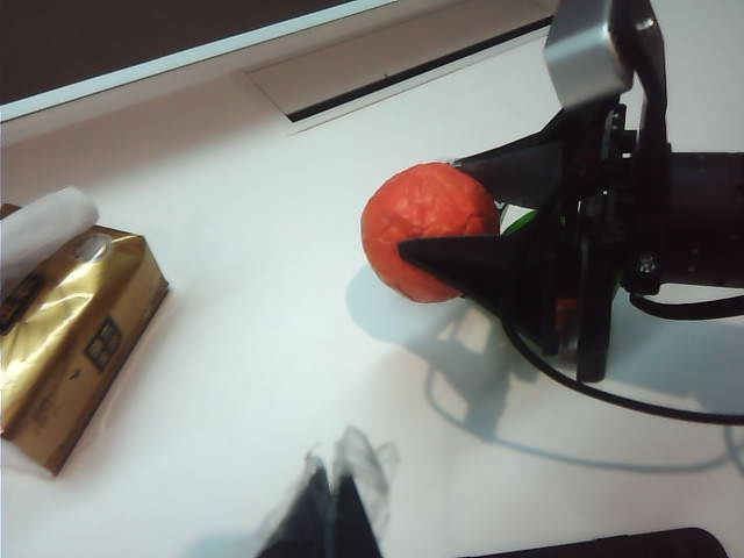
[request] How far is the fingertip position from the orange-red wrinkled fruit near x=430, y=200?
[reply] Estimated at 182 mm.
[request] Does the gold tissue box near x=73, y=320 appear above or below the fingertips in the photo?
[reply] The gold tissue box near x=73, y=320 appears above the fingertips in the photo.
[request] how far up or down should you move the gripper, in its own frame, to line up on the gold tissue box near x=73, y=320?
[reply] You'd move 79 mm down.
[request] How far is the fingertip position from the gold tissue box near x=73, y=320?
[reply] Estimated at 250 mm.
